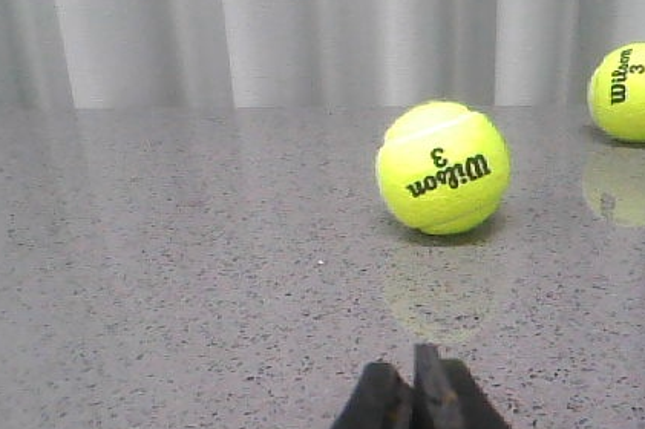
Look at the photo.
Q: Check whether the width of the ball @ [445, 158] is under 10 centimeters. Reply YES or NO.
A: YES
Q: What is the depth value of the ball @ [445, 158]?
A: Looks like 0.352 meters.
